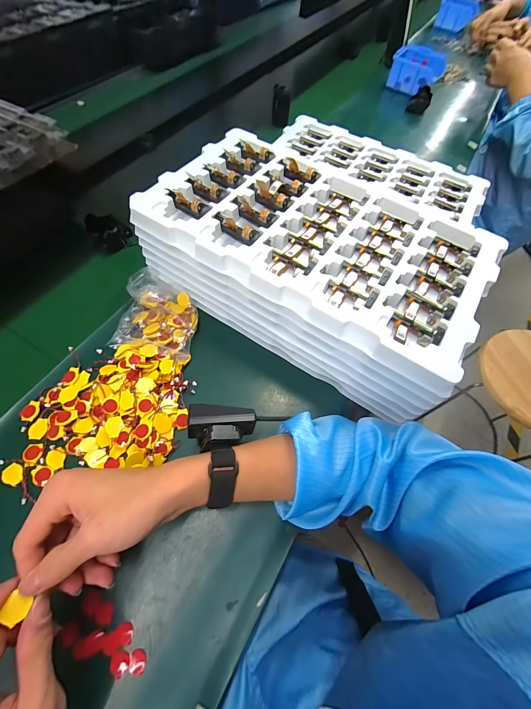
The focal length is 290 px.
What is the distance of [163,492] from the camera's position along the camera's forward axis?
240mm

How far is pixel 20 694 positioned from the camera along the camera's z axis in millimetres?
191

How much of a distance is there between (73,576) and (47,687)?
0.199ft

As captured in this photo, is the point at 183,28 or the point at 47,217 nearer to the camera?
the point at 47,217

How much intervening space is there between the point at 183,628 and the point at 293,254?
403 millimetres

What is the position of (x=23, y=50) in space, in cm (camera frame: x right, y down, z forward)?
(-56.6, -70.8, 67.8)

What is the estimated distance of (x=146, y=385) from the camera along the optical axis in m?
0.360

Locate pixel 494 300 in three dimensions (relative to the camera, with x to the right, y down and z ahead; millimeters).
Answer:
(1158, -273, 1467)

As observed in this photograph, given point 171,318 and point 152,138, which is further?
point 152,138

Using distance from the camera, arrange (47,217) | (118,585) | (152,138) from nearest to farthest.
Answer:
(118,585), (47,217), (152,138)

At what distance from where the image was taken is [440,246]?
0.376 metres

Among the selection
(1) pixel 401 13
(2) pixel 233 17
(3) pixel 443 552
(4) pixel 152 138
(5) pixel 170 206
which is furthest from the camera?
(2) pixel 233 17

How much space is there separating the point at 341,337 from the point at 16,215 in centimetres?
57.7

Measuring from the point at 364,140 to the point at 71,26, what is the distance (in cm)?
79.8

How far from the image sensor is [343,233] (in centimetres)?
35.7

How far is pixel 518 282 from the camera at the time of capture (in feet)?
4.698

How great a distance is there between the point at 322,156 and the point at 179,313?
461mm

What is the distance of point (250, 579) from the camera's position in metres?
0.292

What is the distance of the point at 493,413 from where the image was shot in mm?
1160

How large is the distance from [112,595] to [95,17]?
1.273m

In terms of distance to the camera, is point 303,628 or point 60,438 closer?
point 60,438

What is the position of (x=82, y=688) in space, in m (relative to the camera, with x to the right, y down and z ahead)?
(-0.157, 0.286, 0.249)

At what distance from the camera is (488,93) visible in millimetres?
908
